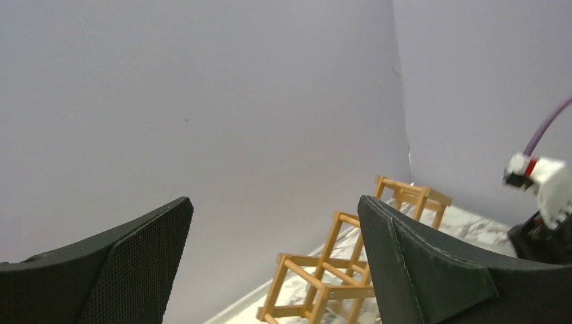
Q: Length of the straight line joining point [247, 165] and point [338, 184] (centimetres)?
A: About 30.3 centimetres apart.
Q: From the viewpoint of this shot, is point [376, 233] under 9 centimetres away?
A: No.
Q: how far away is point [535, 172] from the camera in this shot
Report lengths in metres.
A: Depth: 0.317 metres.
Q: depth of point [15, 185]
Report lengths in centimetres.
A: The camera is 48.5 centimetres from point [15, 185].
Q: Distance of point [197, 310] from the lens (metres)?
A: I'd say 0.727 metres.
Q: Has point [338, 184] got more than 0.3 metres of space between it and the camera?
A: Yes.
